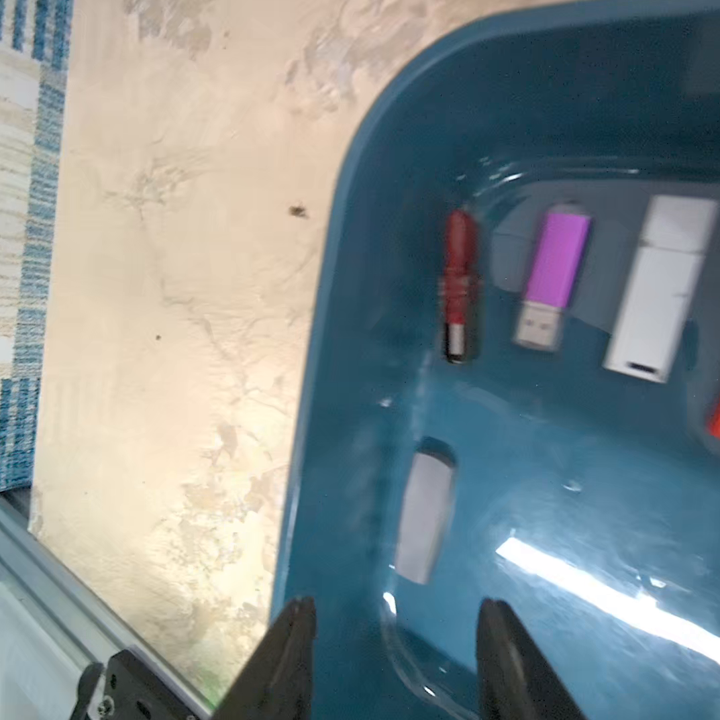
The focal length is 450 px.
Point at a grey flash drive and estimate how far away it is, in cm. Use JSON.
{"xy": [425, 511], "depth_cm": 19.8}
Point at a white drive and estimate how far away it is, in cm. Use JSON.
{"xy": [660, 287], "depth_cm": 15.3}
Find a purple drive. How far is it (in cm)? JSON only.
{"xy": [557, 258], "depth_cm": 16.8}
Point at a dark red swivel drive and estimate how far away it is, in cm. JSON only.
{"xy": [459, 284], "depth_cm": 17.9}
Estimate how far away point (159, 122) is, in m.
0.29
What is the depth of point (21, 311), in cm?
41.3
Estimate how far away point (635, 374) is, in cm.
15.8
